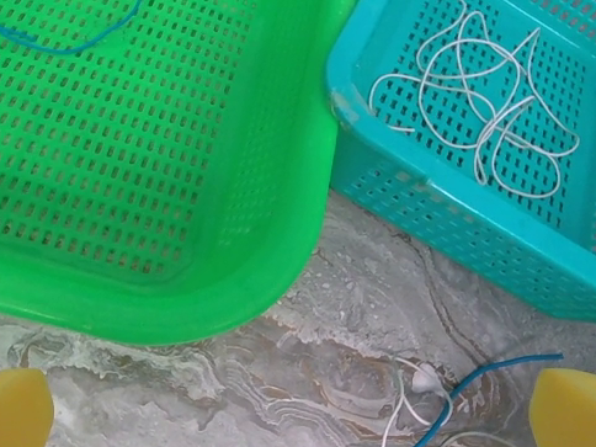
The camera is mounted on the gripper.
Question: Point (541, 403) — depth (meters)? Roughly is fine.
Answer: approximately 0.09 meters

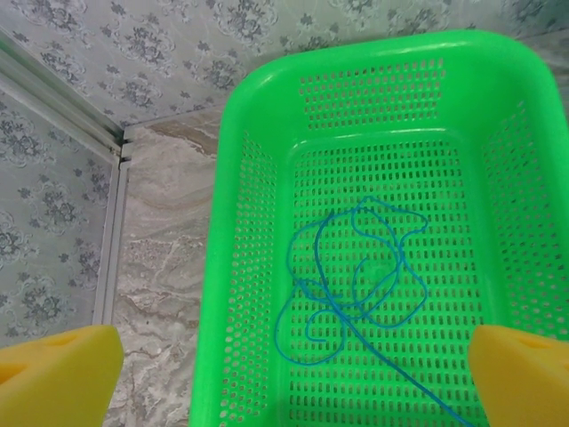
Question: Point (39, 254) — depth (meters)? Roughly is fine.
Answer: approximately 0.39 meters

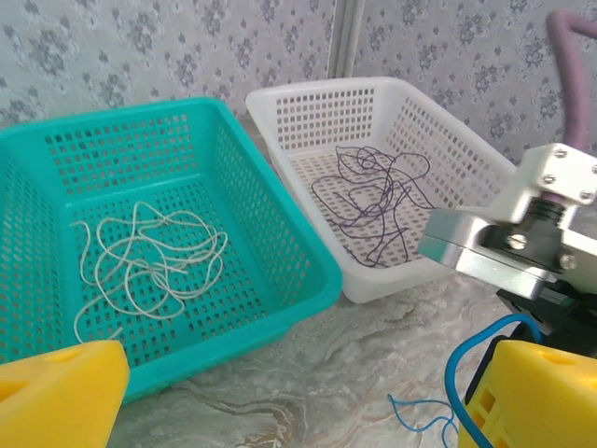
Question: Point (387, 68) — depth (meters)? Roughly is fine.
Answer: approximately 0.75 meters

